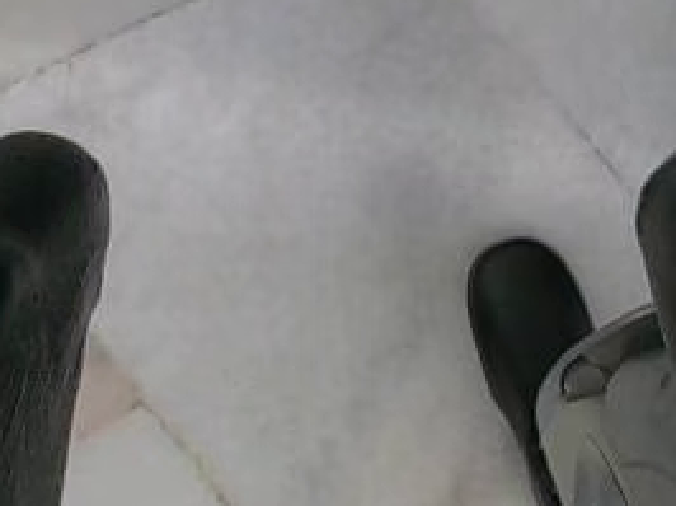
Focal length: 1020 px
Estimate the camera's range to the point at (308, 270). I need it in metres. About 0.600 m
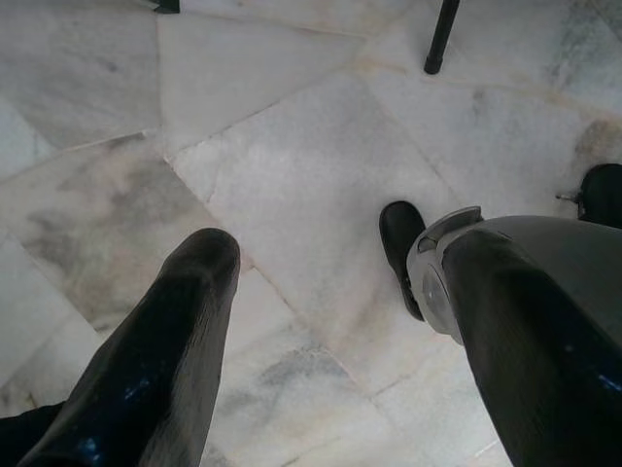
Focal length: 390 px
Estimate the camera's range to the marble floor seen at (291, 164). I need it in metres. About 0.578 m
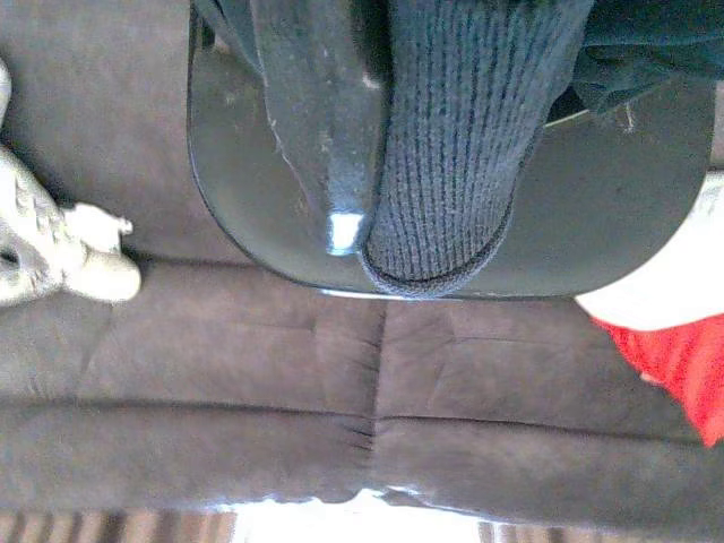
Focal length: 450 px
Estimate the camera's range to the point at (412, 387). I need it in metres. About 0.778 m
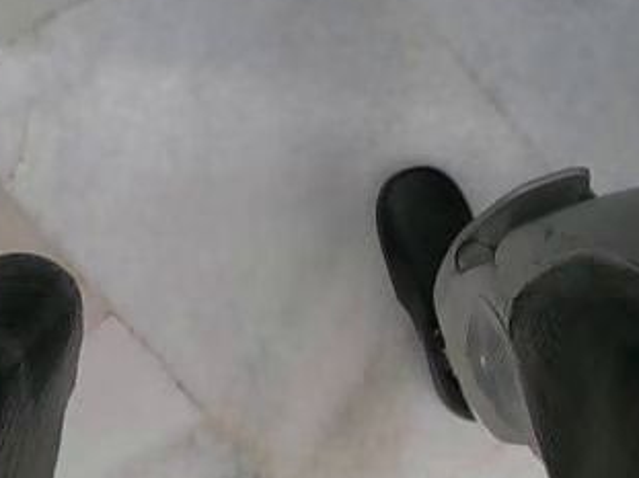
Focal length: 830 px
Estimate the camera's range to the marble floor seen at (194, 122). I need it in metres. About 0.573 m
